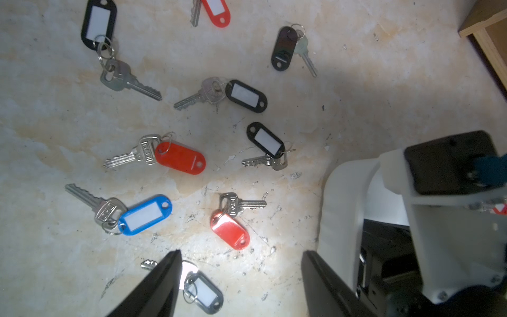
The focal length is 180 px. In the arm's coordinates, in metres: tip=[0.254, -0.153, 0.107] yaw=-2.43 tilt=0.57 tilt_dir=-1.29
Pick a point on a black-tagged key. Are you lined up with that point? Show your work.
Black-tagged key: pixel (243, 95)
Where the gripper would land: (225, 214)
Error right in the picture ≈ 0.020 m
Error up in the picture ≈ 0.118 m
Picture right, in the arm's axes = (cos(yaw), sin(yaw)) = (cos(-2.43), sin(-2.43)) = (-0.757, -0.653)
Picture up, in the arm's axes = (-sin(yaw), cos(yaw)) = (0.653, -0.757)
Move = error right · picture right + error up · picture up = 0.020 · (-0.757, -0.653) + 0.118 · (0.653, -0.757) = (0.062, -0.102) m
Target = tip + move = (0.254, -0.153) + (0.062, -0.102) = (0.316, -0.255) m
Distance to move = √(0.062² + (-0.102)²) = 0.119 m
Lined up (within 0.02 m)? 0.119 ≥ 0.02, so no
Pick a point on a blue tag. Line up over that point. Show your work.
Blue tag: pixel (145, 215)
Where the gripper would land: (225, 214)
Error right in the picture ≈ -0.075 m
Error up in the picture ≈ 0.004 m
Picture right, in the arm's axes = (cos(yaw), sin(yaw)) = (cos(-2.43), sin(-2.43)) = (-0.757, -0.653)
Picture up, in the arm's axes = (-sin(yaw), cos(yaw)) = (0.653, -0.757)
Move = error right · picture right + error up · picture up = -0.075 · (-0.757, -0.653) + 0.004 · (0.653, -0.757) = (0.059, 0.046) m
Target = tip + move = (0.254, -0.153) + (0.059, 0.046) = (0.313, -0.107) m
Distance to move = √(0.059² + 0.046²) = 0.075 m
Already lined up (within 0.02 m)? 0.075 ≥ 0.02, so no
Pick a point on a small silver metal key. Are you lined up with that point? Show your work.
Small silver metal key: pixel (124, 80)
Where the gripper would land: (225, 214)
Error right in the picture ≈ -0.094 m
Error up in the picture ≈ 0.121 m
Picture right, in the arm's axes = (cos(yaw), sin(yaw)) = (cos(-2.43), sin(-2.43)) = (-0.757, -0.653)
Picture up, in the arm's axes = (-sin(yaw), cos(yaw)) = (0.653, -0.757)
Move = error right · picture right + error up · picture up = -0.094 · (-0.757, -0.653) + 0.121 · (0.653, -0.757) = (0.150, -0.030) m
Target = tip + move = (0.254, -0.153) + (0.150, -0.030) = (0.404, -0.183) m
Distance to move = √(0.150² + (-0.030)²) = 0.153 m
Lined up (within 0.02 m)? 0.153 ≥ 0.02, so no
